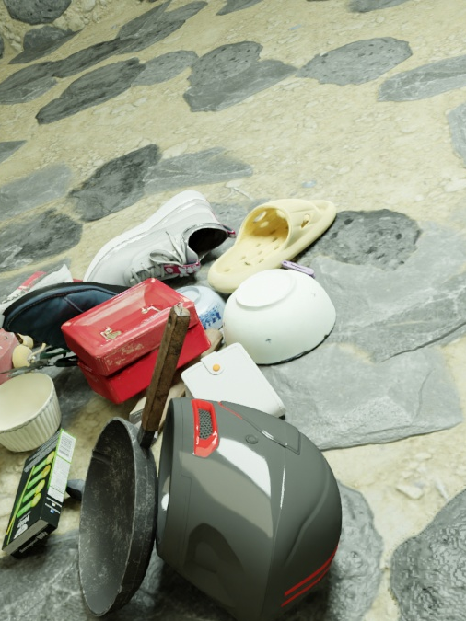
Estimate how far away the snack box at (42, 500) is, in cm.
103.4
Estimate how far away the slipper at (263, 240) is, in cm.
127.7
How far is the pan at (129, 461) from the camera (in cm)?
84.4
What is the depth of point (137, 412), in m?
1.066
